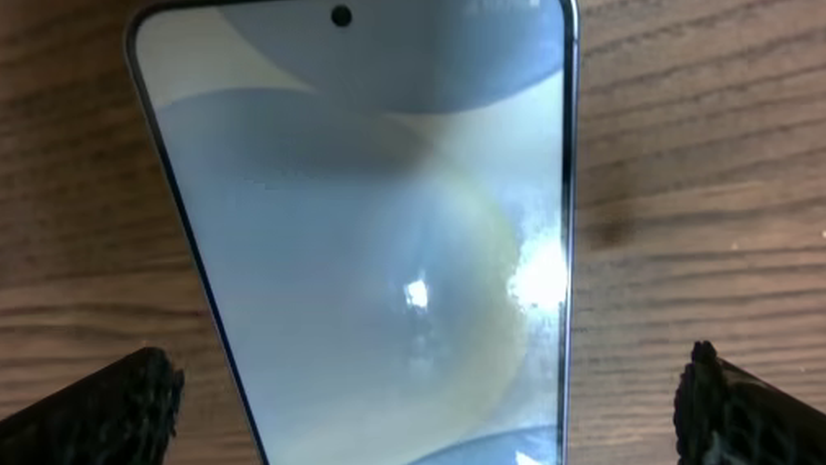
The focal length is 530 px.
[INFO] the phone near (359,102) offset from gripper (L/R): 1.2 cm to the left
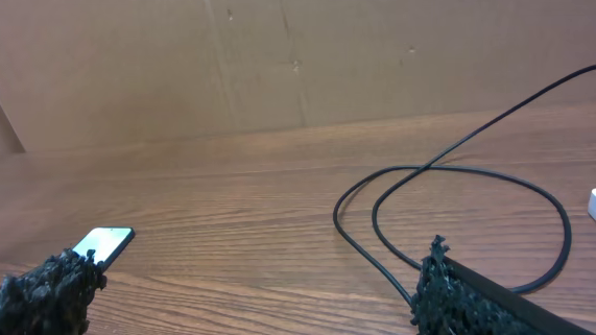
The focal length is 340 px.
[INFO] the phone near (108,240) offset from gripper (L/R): 20.3 cm to the left
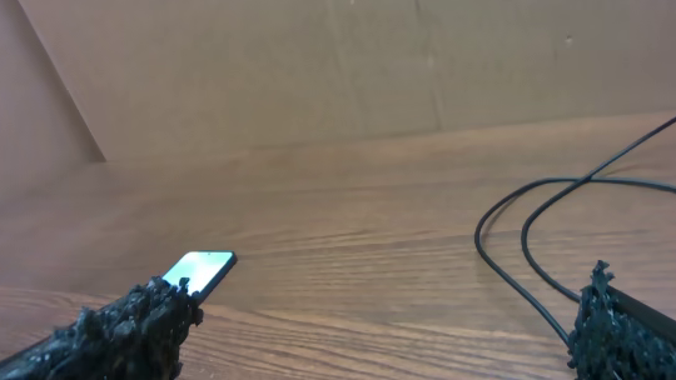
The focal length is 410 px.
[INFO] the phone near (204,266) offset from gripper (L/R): 20.3 cm to the left
